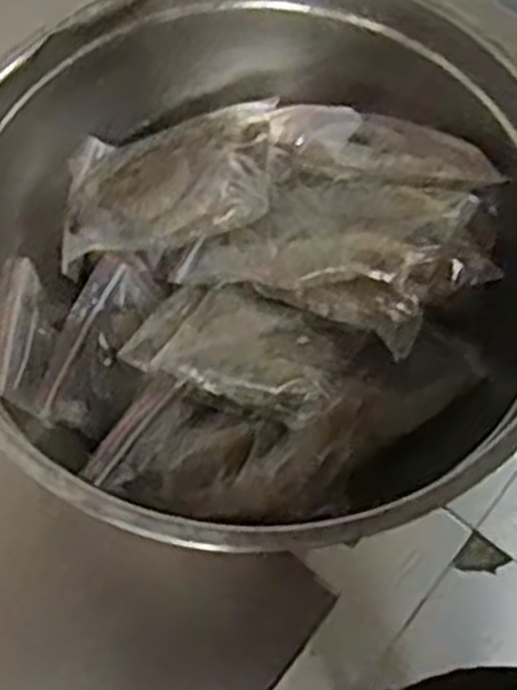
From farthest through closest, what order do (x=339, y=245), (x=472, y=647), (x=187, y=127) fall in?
(x=472, y=647) > (x=187, y=127) > (x=339, y=245)

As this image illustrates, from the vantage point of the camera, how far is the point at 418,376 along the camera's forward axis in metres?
0.540

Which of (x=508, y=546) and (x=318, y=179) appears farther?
(x=508, y=546)

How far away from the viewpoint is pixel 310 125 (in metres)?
0.539

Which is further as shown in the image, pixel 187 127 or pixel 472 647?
pixel 472 647

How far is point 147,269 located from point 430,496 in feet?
0.711

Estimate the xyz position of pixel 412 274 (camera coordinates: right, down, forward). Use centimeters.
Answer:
(7.9, -3.6, 49.2)

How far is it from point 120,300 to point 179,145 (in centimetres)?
9.7

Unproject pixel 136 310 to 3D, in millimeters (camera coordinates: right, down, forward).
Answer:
(-70, -20, 537)

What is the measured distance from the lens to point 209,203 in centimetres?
51.4

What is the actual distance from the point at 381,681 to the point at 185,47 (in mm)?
1072

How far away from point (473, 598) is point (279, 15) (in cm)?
108.5

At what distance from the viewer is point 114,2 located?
52.3 cm

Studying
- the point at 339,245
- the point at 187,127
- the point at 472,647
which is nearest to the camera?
the point at 339,245

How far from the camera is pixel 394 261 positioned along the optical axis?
1.592 ft

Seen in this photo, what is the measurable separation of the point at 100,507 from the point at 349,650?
1089mm

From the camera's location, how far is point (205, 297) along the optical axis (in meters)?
0.513

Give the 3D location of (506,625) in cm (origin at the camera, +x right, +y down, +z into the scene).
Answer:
(36.2, 40.9, 143.2)

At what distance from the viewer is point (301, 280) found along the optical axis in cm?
49.2

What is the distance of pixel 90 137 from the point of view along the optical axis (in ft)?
1.922

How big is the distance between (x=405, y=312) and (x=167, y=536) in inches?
6.69

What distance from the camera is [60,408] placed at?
524mm

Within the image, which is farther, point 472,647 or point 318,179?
point 472,647
